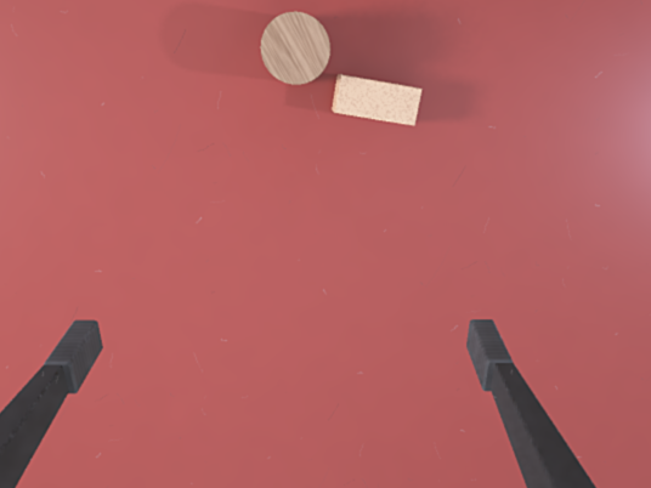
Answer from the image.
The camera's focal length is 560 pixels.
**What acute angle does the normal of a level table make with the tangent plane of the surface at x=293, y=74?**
90°

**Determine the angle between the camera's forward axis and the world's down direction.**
18°

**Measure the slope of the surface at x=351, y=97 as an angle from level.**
0°

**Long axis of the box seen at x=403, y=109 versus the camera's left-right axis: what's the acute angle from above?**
9°

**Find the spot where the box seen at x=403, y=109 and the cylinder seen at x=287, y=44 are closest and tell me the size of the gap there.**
1.5 centimeters

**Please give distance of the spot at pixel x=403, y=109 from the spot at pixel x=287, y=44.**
10.9 centimeters

